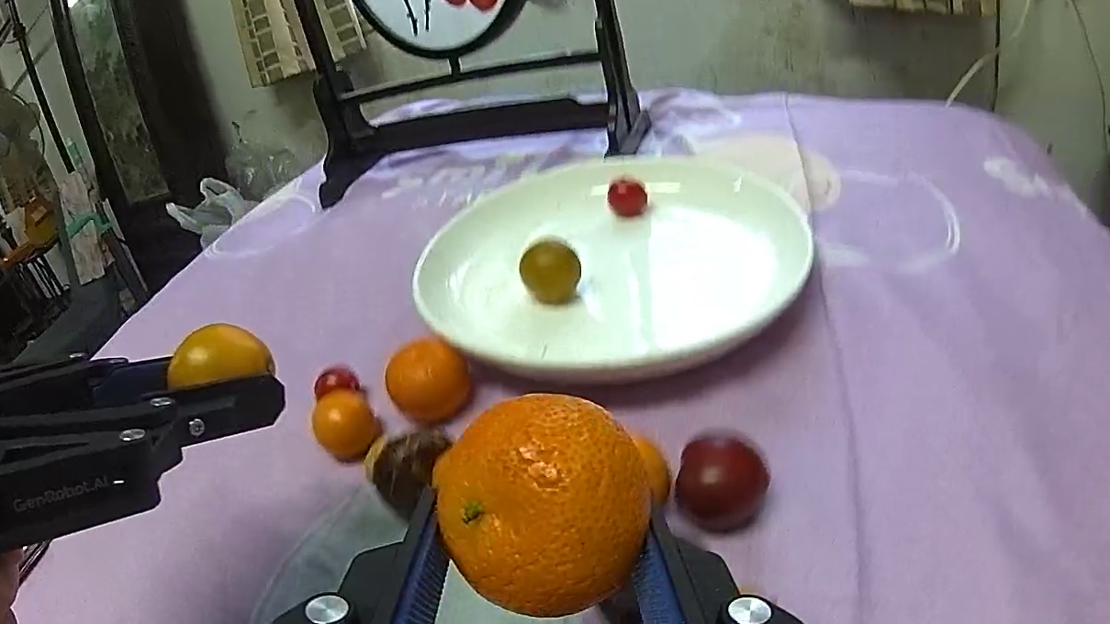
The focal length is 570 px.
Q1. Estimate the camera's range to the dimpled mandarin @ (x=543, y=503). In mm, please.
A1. 95

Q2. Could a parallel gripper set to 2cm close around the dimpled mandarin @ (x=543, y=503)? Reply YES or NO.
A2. NO

